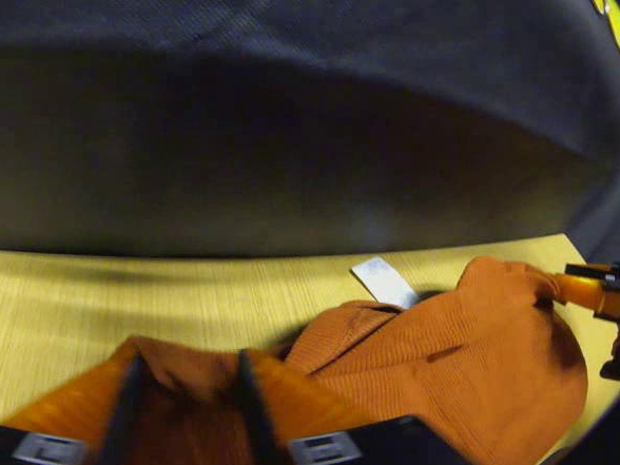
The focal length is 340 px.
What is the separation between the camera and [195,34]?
4.93 inches

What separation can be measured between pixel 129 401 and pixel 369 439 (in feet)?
0.265

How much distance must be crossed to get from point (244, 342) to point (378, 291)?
0.141m

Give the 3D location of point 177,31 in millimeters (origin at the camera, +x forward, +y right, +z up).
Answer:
(121, -53, 106)

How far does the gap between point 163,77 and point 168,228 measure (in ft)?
0.444

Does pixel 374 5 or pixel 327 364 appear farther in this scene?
pixel 327 364

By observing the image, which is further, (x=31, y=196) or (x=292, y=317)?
(x=292, y=317)

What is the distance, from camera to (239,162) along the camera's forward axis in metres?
0.202

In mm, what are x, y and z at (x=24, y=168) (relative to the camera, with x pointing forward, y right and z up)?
(149, -173, 46)

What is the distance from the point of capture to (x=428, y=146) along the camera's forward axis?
0.240 meters

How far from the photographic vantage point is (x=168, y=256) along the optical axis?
10.41 inches

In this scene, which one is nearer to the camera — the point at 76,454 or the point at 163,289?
the point at 76,454

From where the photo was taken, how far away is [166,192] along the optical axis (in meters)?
0.206

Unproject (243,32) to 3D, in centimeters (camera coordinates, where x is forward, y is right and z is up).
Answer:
(13.3, -2.4, 10.8)

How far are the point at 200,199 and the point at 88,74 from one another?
0.123 meters

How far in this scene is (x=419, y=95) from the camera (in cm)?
19.7

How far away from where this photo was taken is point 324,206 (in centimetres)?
26.5

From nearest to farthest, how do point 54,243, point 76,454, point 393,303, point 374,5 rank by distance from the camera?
point 76,454 < point 374,5 < point 54,243 < point 393,303

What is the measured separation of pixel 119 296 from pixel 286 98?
20.3 centimetres

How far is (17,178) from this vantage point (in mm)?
153

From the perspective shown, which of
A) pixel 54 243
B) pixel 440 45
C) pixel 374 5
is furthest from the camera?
pixel 54 243

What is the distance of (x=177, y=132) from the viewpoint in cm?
16.7

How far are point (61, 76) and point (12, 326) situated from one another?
203 millimetres
